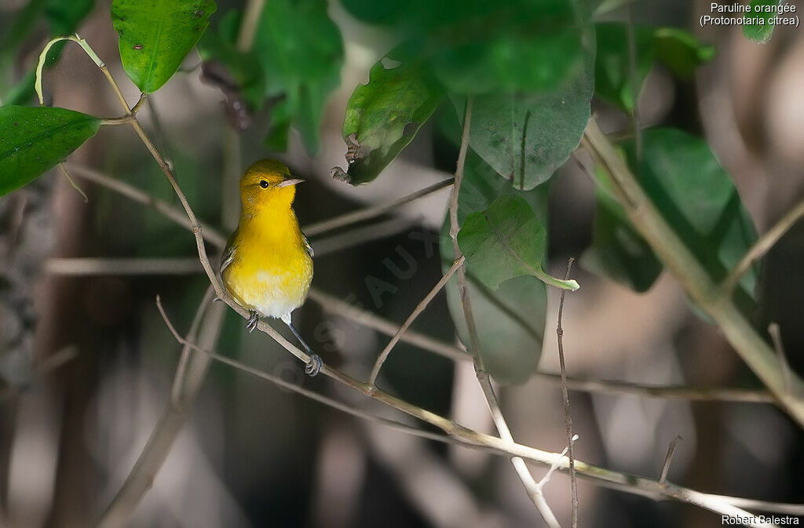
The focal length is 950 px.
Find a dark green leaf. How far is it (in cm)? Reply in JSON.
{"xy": [511, 298], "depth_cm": 53.9}
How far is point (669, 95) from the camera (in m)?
0.703
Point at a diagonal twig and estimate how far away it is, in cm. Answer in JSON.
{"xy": [474, 338], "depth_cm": 50.0}
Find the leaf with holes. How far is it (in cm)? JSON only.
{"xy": [387, 114], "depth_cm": 48.5}
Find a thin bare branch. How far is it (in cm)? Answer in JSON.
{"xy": [427, 414], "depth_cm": 48.6}
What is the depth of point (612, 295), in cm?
67.7
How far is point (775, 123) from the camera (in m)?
0.684
